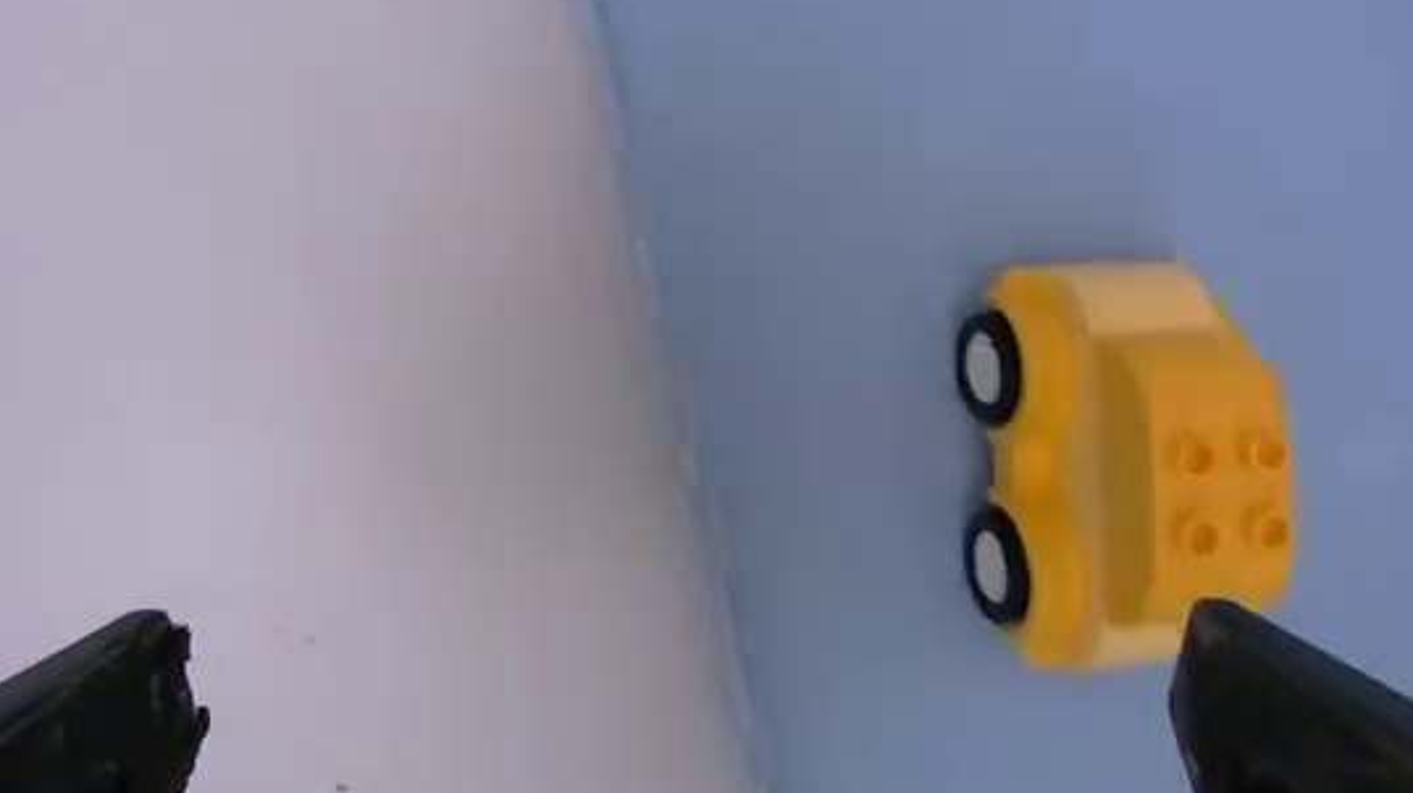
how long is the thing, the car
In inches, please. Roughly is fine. It's 4 inches long.
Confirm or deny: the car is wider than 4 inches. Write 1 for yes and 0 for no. 0
